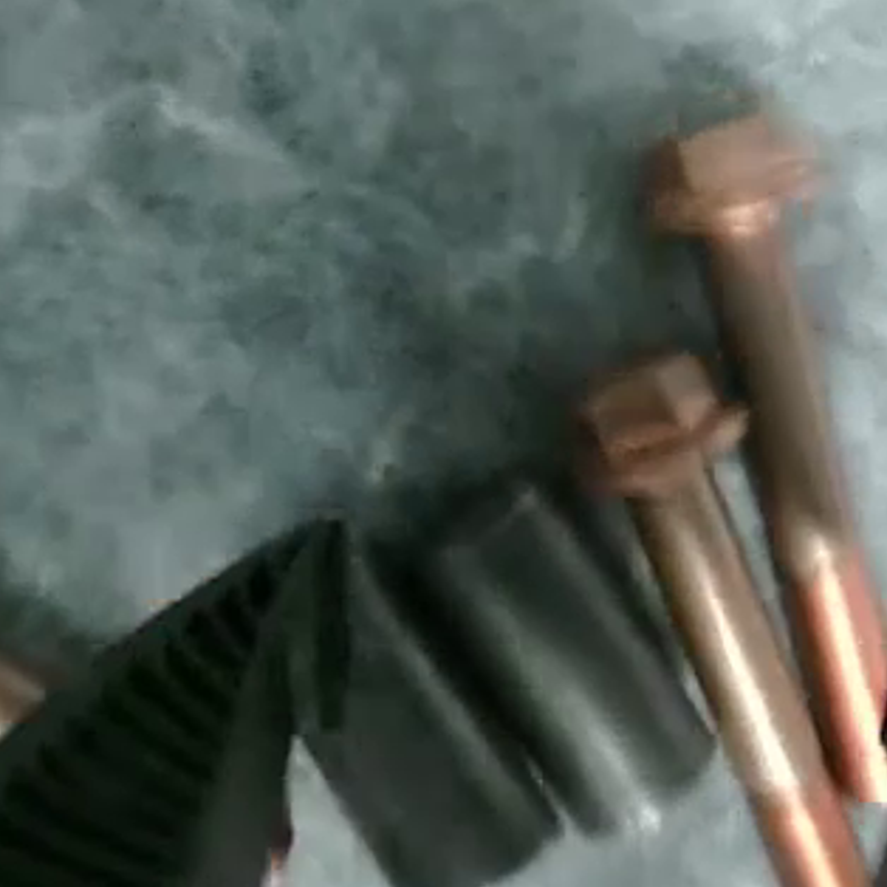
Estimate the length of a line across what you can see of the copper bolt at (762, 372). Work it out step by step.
Physical size ≈ 6.6 cm
Edges: (723, 126), (823, 745)
Size in the image = √((823 − 723)² + (745 − 126)²) = 627 px
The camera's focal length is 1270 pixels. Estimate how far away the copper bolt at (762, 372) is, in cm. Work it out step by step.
Depth = focal length × physical size / size in the image = 1270 × 6.6 / 627 = 13.4 cm
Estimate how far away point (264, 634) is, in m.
0.106
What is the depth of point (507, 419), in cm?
13.4
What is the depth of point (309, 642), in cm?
10.9
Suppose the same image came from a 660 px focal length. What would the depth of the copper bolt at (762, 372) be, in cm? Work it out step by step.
Depth = focal length × physical size / size in the image = 660 × 6.6 / 627 = 6.9 cm
